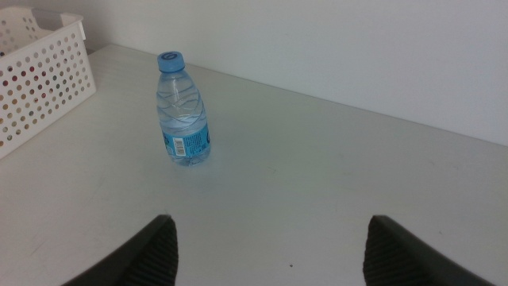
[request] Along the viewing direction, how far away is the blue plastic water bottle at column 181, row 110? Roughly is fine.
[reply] 0.47 m, roughly.
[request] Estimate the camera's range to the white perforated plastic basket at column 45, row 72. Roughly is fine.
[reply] The depth is 0.58 m.
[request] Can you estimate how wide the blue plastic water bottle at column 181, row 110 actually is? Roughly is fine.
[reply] That'd be about 0.06 m.
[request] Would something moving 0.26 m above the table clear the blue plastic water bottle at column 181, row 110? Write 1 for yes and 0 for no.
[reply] 1
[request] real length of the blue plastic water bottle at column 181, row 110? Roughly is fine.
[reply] It measures roughly 0.17 m.
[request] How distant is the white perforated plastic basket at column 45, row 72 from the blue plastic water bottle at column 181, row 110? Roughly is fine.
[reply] approx 0.27 m
